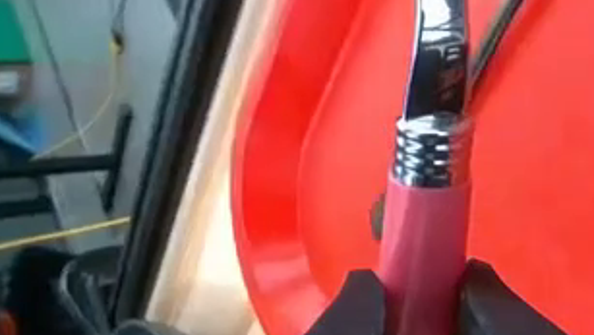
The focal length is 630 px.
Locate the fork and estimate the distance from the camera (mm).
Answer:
(422, 68), 88 mm

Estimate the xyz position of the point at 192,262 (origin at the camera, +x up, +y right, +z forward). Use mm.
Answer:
(-57, -62, 384)

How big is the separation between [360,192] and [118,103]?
3444 millimetres

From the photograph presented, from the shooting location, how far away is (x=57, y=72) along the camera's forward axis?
174.16 inches

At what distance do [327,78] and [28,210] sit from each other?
4231 mm

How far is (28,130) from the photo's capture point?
14.617ft

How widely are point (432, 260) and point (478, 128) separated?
0.324 ft

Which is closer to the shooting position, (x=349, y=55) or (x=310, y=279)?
(x=349, y=55)

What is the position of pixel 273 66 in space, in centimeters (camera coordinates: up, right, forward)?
(3.8, -0.8, 24.2)

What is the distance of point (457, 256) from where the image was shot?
92 millimetres

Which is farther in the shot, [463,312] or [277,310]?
[277,310]

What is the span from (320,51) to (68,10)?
13.883 feet

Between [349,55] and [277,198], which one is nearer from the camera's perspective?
[349,55]

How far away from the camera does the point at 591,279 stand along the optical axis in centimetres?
15.3

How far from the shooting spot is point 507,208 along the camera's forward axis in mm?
174

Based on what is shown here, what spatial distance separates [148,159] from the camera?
380 millimetres

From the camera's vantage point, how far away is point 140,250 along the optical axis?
0.425 meters

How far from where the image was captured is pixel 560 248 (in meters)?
0.161
